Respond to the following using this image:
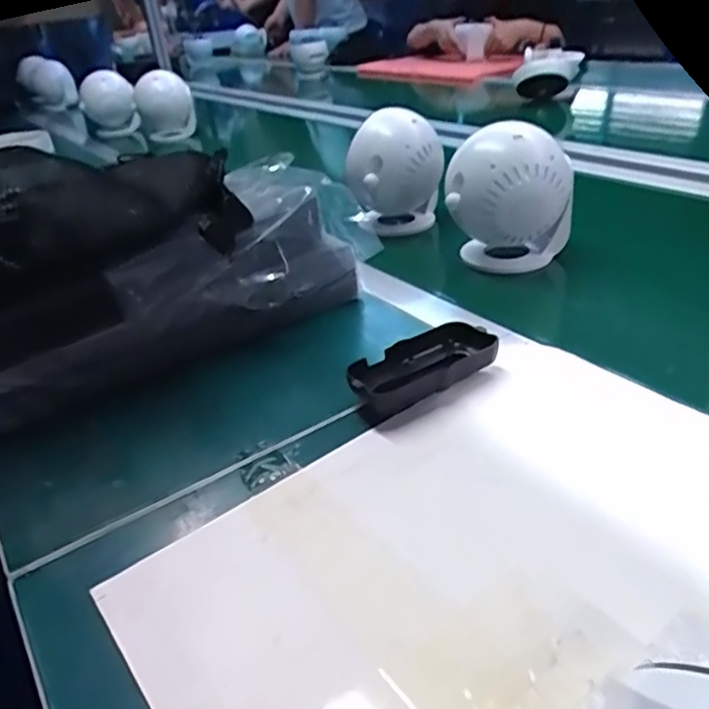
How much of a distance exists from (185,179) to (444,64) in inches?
61.20

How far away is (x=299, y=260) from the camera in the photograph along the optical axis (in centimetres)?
54.0

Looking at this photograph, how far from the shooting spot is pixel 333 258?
0.564m

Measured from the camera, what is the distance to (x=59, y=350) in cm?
43.2

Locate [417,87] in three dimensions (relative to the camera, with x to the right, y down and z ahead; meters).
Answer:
(0.181, -0.766, 1.820)

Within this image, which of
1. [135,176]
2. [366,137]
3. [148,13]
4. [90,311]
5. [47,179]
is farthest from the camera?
[148,13]

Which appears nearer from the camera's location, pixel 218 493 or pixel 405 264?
pixel 218 493

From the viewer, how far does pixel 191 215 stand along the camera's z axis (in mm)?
497

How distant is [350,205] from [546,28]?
4.626 ft

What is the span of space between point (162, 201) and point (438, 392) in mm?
246

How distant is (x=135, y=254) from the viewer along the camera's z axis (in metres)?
0.438

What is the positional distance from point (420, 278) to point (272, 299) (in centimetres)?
34.0

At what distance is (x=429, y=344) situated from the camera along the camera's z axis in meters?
0.471

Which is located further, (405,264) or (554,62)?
(554,62)

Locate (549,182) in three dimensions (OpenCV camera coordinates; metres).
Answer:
(0.174, -0.154, 0.565)

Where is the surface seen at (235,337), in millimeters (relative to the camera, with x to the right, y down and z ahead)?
(-99, -14, 527)

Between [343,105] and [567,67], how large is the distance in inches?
37.59

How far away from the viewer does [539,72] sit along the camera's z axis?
1.221 meters

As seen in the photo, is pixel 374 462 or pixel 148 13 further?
pixel 148 13

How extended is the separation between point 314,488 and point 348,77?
186.4 centimetres

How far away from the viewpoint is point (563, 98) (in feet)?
4.230

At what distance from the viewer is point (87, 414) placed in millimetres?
497

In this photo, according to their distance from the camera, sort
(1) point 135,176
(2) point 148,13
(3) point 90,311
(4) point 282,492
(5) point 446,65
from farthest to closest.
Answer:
1. (2) point 148,13
2. (5) point 446,65
3. (1) point 135,176
4. (3) point 90,311
5. (4) point 282,492
